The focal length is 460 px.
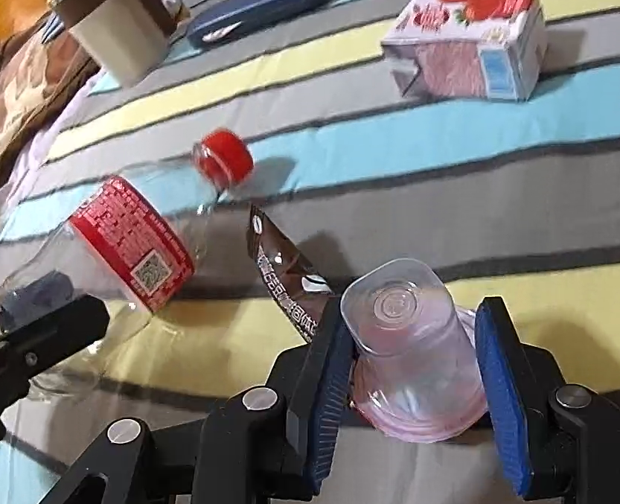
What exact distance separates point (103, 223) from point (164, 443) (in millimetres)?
124

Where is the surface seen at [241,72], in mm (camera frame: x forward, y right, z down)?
(329, -56, -134)

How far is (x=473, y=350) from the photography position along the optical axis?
0.12 meters

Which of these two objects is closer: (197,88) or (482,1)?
(482,1)

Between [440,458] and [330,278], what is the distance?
3.27 inches

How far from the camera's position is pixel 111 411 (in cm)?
19.7

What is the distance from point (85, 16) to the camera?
37.0cm

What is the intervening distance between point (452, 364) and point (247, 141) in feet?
0.64

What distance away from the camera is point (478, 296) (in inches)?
5.75

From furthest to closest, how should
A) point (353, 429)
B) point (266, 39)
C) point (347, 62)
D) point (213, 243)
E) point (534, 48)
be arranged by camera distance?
1. point (266, 39)
2. point (347, 62)
3. point (213, 243)
4. point (534, 48)
5. point (353, 429)

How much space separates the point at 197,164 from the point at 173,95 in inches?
6.87

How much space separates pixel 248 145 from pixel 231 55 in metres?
0.14

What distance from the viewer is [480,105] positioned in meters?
0.20

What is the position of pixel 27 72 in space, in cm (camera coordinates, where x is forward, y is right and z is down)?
(93.9, -74.6, -41.0)

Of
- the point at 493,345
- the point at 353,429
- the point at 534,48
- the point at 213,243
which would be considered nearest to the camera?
the point at 493,345

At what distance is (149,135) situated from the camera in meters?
0.34

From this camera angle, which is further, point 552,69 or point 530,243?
point 552,69

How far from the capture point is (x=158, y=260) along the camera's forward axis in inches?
7.27

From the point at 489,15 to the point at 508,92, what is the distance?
0.04 metres

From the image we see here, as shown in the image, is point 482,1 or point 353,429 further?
point 482,1

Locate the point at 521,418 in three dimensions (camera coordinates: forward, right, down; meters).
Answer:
(0.070, 0.035, 0.030)

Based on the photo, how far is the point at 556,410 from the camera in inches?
2.72

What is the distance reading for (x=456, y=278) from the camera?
15.4 centimetres
